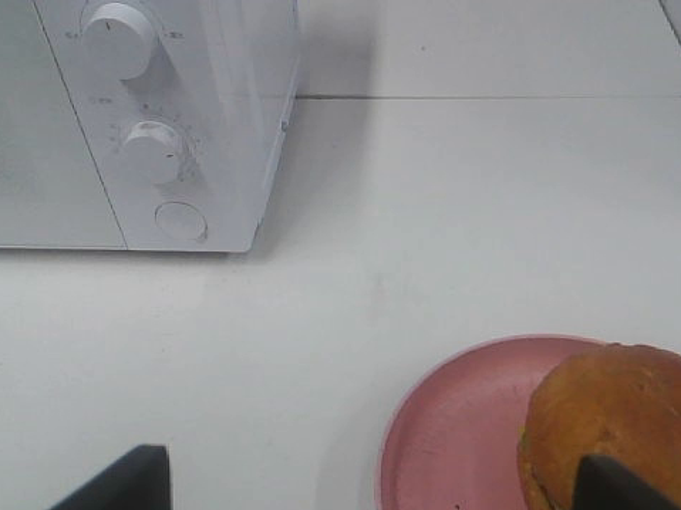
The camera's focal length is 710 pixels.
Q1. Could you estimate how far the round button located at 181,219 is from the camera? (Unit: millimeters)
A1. 500 millimeters

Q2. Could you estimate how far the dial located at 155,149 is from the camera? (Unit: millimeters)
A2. 440 millimeters

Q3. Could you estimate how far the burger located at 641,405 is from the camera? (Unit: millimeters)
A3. 314 millimeters

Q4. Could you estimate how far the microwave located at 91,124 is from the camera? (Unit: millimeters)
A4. 447 millimeters

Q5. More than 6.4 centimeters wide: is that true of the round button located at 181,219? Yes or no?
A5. no

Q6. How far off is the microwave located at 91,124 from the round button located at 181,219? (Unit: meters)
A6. 0.085 meters

